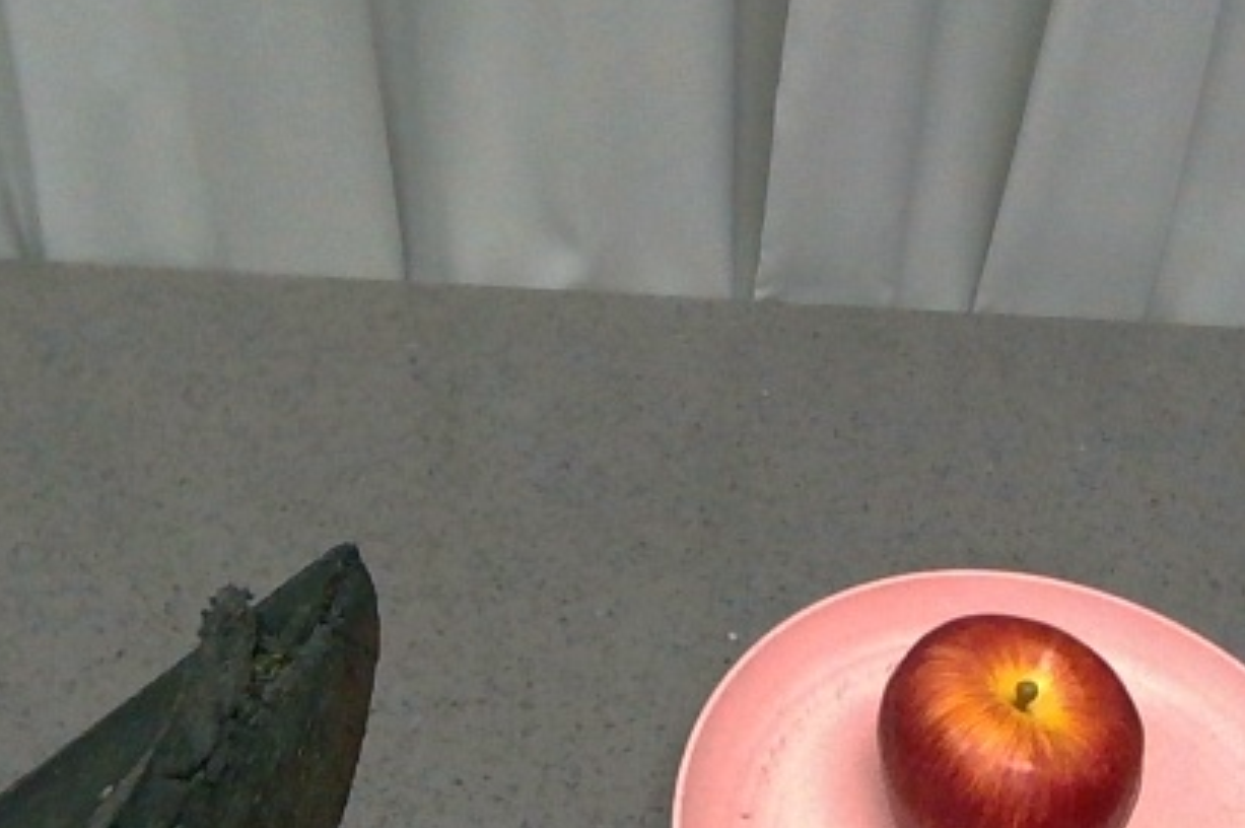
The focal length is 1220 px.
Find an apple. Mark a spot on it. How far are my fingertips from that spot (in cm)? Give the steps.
Where the fingertips would meet: pixel (882, 593), depth ~ 10.2 cm
Apple: pixel (1009, 726), depth ~ 35.6 cm
Ahead = object depth - fingertip depth = 35.6 - 10.2 = 25.4 cm
Right of the fingertips ~ 6.3 cm
Down from the fingertips ~ 8.5 cm
Straight-line distance = sqrt(ahead**2 + right**2 + down**2) = sqrt(25.4**2 + 6.3**2 + 8.5**2) = 27.5 cm
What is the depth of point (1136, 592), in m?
0.52
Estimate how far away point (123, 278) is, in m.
0.68
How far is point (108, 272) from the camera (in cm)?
68.1
